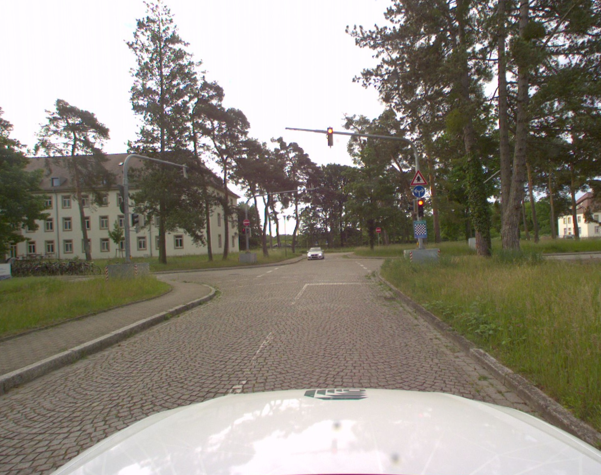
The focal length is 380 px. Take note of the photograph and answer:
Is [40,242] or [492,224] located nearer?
[492,224]

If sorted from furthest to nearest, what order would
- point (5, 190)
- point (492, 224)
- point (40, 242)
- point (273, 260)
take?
point (40, 242) → point (273, 260) → point (5, 190) → point (492, 224)

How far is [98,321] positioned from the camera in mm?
8525

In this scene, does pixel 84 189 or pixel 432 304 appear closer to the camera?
pixel 432 304

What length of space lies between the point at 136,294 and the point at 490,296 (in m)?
10.7

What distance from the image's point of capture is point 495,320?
534 centimetres

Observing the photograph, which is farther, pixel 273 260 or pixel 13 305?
pixel 273 260

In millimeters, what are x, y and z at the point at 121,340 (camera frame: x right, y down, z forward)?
(-3371, 1956, 7416)

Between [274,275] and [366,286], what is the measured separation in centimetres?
857

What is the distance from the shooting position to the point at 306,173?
64270 millimetres

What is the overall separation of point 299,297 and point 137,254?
56.1m

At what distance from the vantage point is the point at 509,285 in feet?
20.1

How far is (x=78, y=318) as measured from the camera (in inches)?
347

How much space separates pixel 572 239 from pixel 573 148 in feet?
66.8

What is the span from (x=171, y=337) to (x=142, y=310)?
11.5 ft

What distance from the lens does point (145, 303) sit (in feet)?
37.2

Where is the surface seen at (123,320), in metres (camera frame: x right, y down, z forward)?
(-3.84, 1.82, 8.58)

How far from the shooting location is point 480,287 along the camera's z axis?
23.1ft

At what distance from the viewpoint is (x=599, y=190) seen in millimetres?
36216

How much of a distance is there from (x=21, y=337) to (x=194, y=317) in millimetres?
3216

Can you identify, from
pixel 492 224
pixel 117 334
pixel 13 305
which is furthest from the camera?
pixel 492 224

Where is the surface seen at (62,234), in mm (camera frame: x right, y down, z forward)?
(-37066, -440, 62383)

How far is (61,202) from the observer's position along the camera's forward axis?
62661mm
